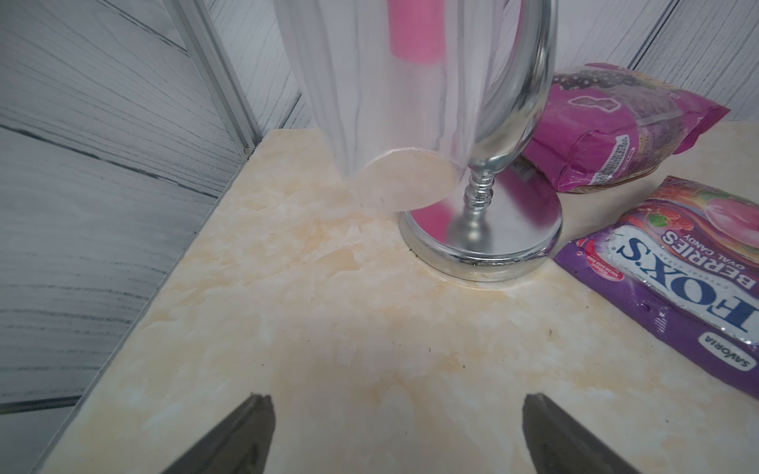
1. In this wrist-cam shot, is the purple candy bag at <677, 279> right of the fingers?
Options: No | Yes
Yes
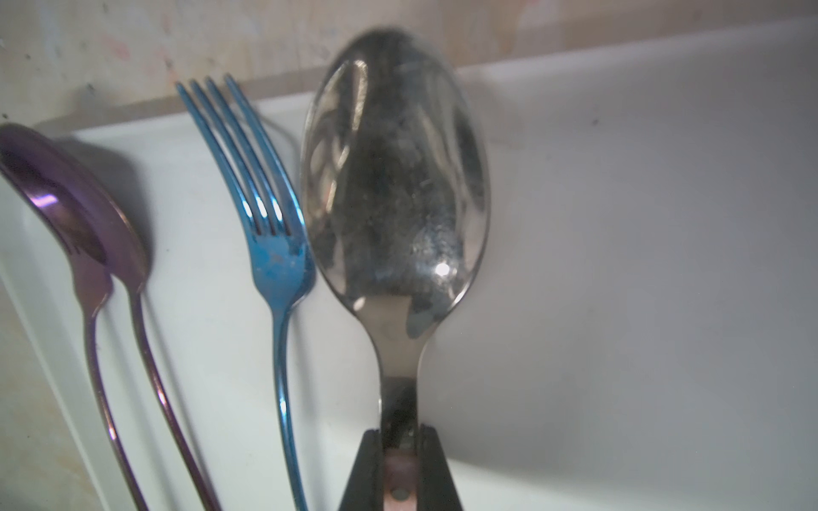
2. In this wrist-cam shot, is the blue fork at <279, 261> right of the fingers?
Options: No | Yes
No
